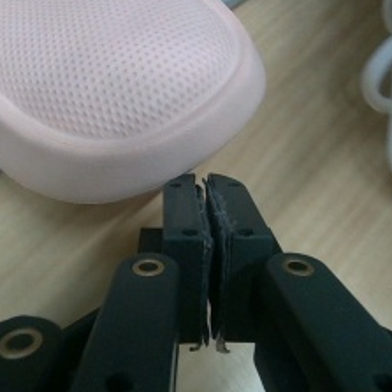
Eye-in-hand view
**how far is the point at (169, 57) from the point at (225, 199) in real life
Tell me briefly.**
3.8 cm or so.

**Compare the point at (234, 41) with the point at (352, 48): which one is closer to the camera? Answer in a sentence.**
That's the point at (234, 41).

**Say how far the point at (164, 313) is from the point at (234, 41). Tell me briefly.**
7.9 cm

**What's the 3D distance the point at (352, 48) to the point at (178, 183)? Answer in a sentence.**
It's about 12.0 cm.

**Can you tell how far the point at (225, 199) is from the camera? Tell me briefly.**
Roughly 9.3 cm.

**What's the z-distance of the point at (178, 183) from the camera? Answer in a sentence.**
The point at (178, 183) sits about 10.0 cm away.

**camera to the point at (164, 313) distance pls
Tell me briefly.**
6.1 cm.

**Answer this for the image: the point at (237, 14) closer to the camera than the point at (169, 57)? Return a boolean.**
False

